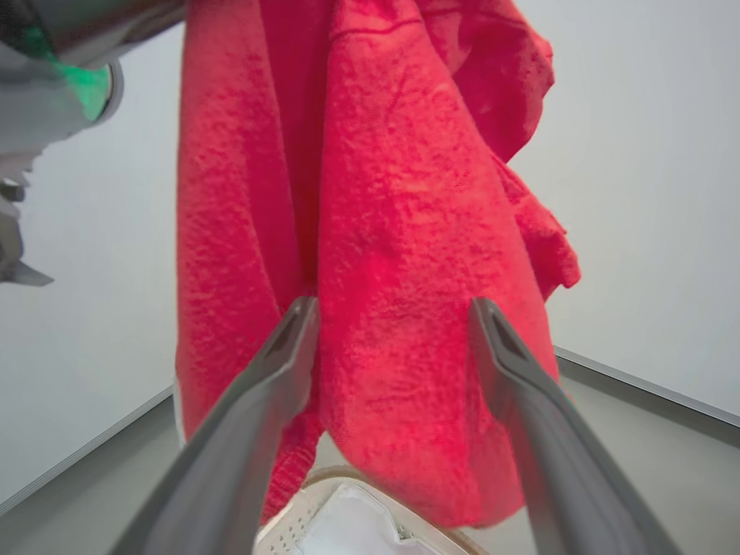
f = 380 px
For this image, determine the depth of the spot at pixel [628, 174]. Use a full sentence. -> The distance from the camera to the spot at pixel [628, 174] is 47.6 cm.
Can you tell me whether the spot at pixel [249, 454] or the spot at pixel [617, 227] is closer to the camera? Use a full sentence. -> Looking at the spot at pixel [249, 454] and the spot at pixel [617, 227], the camera sits closer to the spot at pixel [249, 454].
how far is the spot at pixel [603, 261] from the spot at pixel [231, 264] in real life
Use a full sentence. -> The actual distance between the spot at pixel [231, 264] and the spot at pixel [603, 261] is close to 58.0 cm.
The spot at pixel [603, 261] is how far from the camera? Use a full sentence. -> The spot at pixel [603, 261] is at a depth of 54.4 cm.
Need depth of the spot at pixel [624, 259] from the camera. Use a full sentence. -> Looking through the camera, the spot at pixel [624, 259] is about 52.4 cm away.
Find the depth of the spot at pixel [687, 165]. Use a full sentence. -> The camera is separated from the spot at pixel [687, 165] by 43.5 cm.
